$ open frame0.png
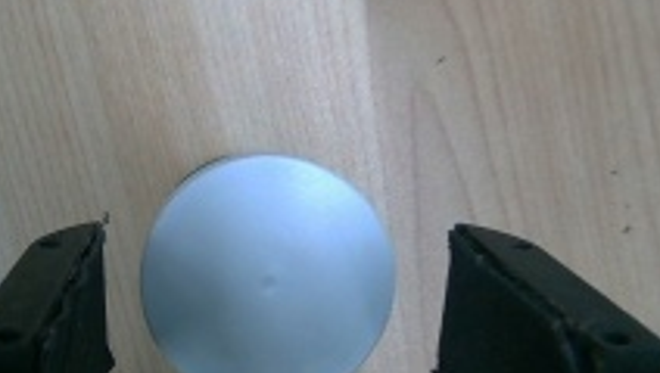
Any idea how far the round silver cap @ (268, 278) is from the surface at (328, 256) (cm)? approx 1.0 cm
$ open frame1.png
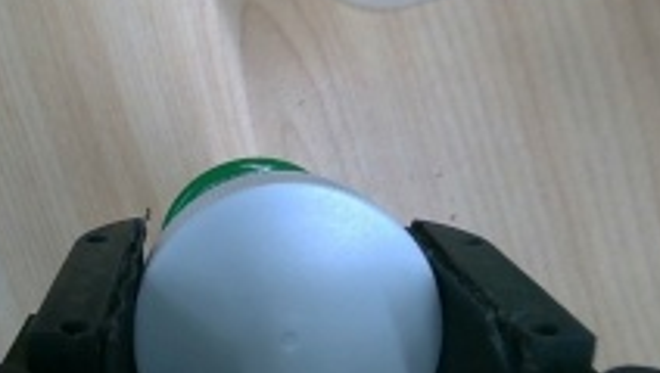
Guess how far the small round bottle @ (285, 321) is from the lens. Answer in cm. 8.4 cm, roughly.
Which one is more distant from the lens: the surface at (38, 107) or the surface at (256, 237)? The surface at (38, 107), it's more distant.
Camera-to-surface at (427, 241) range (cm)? I'd estimate 10.0 cm.
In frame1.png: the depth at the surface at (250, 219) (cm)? Roughly 8.3 cm from the viewpoint.
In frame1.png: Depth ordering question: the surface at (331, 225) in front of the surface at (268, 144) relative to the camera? yes
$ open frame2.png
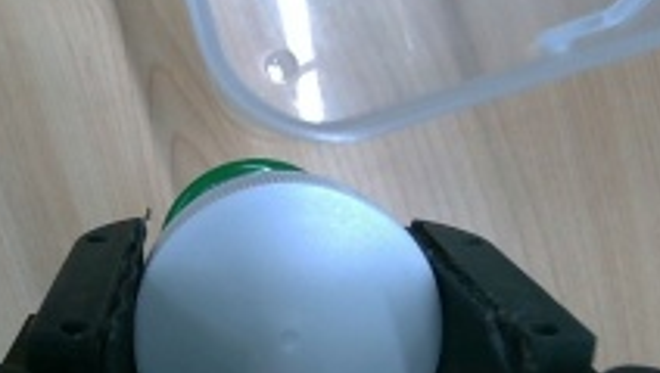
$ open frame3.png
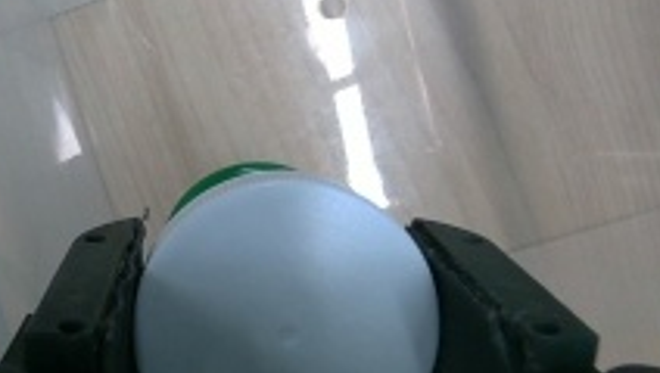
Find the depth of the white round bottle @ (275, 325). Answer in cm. Estimated at 8.4 cm.
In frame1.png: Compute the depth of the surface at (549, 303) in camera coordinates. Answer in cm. Around 8.1 cm.
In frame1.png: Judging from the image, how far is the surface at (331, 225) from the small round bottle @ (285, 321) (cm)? About 1.3 cm, straight-line.
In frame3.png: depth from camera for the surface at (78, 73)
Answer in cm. Its depth is about 16.3 cm.
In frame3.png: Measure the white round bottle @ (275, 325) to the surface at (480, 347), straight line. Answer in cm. It's about 2.4 cm.
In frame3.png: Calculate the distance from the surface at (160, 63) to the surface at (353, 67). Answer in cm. Estimated: 4.8 cm.
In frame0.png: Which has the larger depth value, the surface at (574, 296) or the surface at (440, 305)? My answer is the surface at (440, 305).
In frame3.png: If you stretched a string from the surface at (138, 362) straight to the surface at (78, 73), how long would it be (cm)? It comes to 10.2 cm.
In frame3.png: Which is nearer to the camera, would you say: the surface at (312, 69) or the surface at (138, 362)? It's the surface at (138, 362).
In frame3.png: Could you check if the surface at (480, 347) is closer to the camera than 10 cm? yes
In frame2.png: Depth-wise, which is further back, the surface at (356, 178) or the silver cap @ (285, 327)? The surface at (356, 178) sits farther back.
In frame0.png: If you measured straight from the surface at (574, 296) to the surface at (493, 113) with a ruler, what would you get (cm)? It's about 8.9 cm.
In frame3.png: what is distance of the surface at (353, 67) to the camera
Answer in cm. The depth is 17.4 cm.
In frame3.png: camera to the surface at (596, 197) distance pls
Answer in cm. It's roughly 18.6 cm from the lens.
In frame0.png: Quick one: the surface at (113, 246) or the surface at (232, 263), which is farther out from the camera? The surface at (113, 246) sits farther back.
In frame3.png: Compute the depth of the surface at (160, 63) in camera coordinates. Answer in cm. I'd say 16.6 cm.
